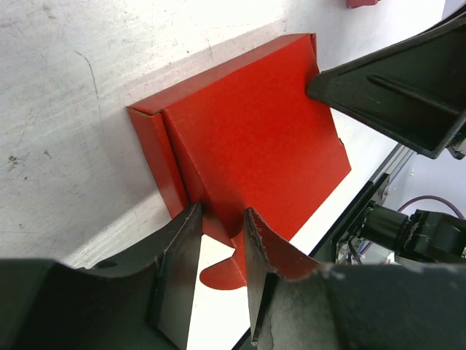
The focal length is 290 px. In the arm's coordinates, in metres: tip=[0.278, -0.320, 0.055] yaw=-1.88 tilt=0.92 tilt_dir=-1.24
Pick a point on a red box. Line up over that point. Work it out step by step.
Red box: at (235, 138)
Spot straight below the gripper: (221, 211)
Error right in the image ≈ 0.013 m
Error up in the image ≈ 0.036 m
Image right, in the arm's axes = (cos(yaw), sin(yaw)) = (cos(-1.88), sin(-1.88)) = (-0.304, -0.953)
Image up, in the arm's axes = (-sin(yaw), cos(yaw)) = (0.953, -0.304)
Move = error right × image right + error up × image up = 0.013 × (-0.304, -0.953) + 0.036 × (0.953, -0.304) = (0.030, -0.023) m
New position = tip + move = (0.278, -0.320) + (0.030, -0.023) = (0.308, -0.343) m
Distance to move = √(0.030² + (-0.023)²) = 0.038 m
Lined up already (within 0.02 m)? 0.038 ≥ 0.02, so no
